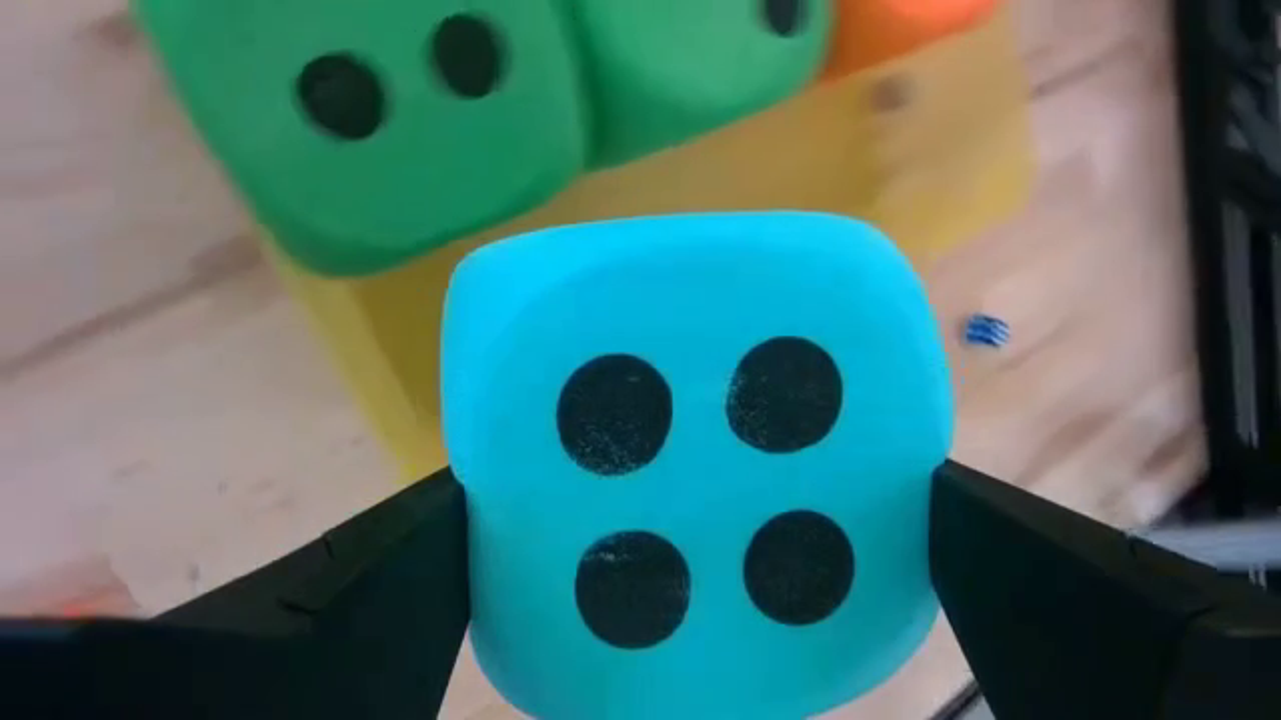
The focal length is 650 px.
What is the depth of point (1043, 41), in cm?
32.7
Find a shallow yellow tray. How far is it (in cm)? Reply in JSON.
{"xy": [895, 149], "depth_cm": 30.0}
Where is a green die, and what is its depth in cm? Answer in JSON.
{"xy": [385, 111], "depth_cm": 13.3}
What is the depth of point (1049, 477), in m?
0.393
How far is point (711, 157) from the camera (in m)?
0.261
